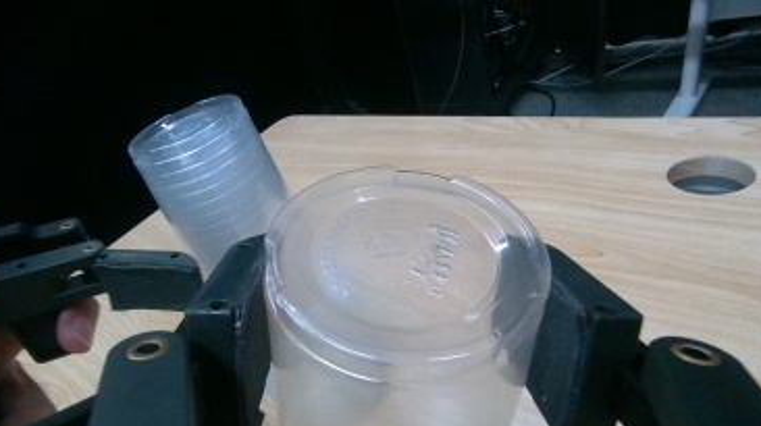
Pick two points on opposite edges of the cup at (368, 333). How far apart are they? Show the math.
Actual size ≈ 4.4 cm
Opposite edges: (271, 333), (535, 333)
Size in the image = 535 − 271 = 264 px
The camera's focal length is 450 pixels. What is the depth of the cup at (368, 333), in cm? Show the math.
Distance = focal length × actual size / size in the image = 450 × 4.4 / 264 = 7.5 cm
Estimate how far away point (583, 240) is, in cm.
31.5
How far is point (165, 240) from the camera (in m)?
0.521
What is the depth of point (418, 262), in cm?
8.2
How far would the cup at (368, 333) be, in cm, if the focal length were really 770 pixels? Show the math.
Distance = focal length × actual size / size in the image = 770 × 4.4 / 264 = 12.8 cm
